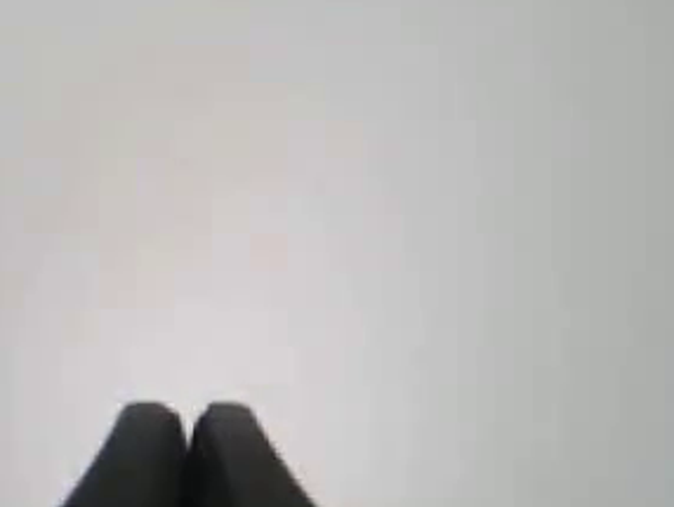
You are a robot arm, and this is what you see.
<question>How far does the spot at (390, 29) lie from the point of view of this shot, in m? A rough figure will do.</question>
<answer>0.30 metres.</answer>
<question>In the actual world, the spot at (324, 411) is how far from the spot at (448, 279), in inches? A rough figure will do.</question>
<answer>2 inches.</answer>
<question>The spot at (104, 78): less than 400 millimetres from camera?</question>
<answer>Yes.</answer>
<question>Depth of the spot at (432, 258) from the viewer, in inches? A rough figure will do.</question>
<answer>12 inches.</answer>
